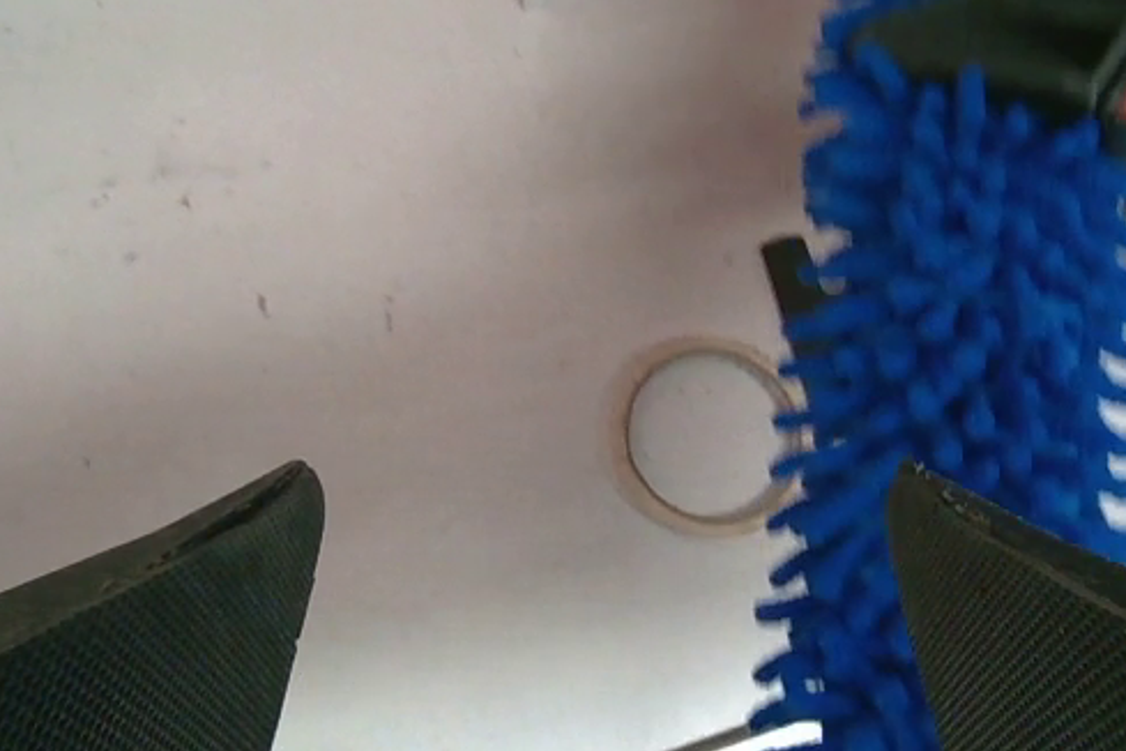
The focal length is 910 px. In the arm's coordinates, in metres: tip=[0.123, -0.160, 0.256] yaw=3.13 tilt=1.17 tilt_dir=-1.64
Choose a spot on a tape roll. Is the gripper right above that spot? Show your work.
Tape roll: at (747, 517)
Spot straight below the gripper: (523, 581)
Error right in the picture ~ 0.099 m
Error up in the picture ~ 0.029 m
Picture right, in the arm's axes = (cos(yaw), sin(yaw)) = (cos(3.13), sin(3.13)) = (-1.000, 0.012)
Picture up, in the arm's axes = (-sin(yaw), cos(yaw)) = (-0.012, -1.000)
Move = error right * picture right + error up * picture up = 0.099 * (-1.000, 0.012) + 0.029 * (-0.012, -1.000) = (-0.099, -0.028) m
Goal = tip + move = (0.123, -0.160) + (-0.099, -0.028) = (0.024, -0.188) m
Distance to move = sqrt((-0.099)**2 + (-0.028)**2) = 0.103 m
Lined up (within 0.02 m)? 0.103 >= 0.02, so no
